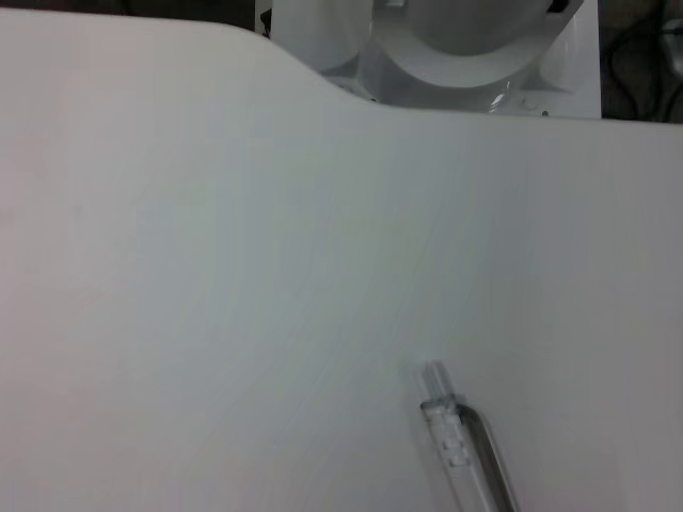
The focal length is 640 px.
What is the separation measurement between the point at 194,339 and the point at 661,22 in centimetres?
110.6

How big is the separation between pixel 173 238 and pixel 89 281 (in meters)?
0.028

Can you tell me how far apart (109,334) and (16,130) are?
0.232 ft

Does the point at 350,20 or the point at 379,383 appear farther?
the point at 350,20

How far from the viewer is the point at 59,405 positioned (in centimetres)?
18.9

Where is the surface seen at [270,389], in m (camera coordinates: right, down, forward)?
(-0.023, 0.040, 0.194)

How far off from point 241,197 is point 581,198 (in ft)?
0.360

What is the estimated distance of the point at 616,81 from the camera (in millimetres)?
1041

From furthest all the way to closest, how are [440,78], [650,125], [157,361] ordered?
[440,78]
[650,125]
[157,361]

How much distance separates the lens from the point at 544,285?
206 mm

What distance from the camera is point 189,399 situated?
192mm

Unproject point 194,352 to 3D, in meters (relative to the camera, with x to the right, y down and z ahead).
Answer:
(-0.046, 0.029, 0.194)

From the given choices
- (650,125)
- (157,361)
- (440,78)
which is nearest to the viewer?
(157,361)

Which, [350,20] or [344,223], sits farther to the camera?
[350,20]

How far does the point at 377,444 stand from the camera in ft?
0.633

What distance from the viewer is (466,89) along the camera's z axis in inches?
26.08

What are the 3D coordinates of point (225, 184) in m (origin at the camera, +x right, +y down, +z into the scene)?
(-0.039, -0.023, 0.204)

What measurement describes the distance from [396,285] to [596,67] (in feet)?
2.202

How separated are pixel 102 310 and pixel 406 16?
49.2 centimetres

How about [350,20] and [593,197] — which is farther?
[350,20]

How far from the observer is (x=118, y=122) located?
0.206 m

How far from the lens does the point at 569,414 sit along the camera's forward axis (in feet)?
0.652

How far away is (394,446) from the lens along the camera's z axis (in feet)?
0.634
